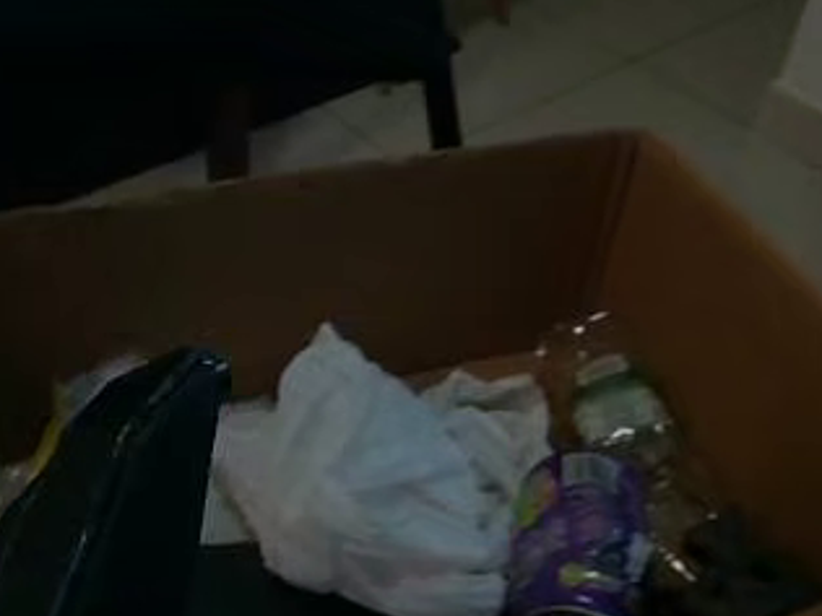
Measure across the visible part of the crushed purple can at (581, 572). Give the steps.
True size ≈ 6.2 cm
Endpoints: (511, 564), (638, 580)
Size in the image = sqrt((638 - 511)^2 + (580 - 564)^2) = 128 px
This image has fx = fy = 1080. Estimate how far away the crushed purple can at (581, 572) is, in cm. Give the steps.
Depth = focal length * true size / size in the image = 1080 * 6.2 / 128 = 52.3 cm
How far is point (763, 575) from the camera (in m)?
0.556
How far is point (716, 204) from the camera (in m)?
0.614
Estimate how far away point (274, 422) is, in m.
0.542
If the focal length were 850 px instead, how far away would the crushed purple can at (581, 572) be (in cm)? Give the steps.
Depth = focal length * true size / size in the image = 850 * 6.2 / 128 = 41.2 cm
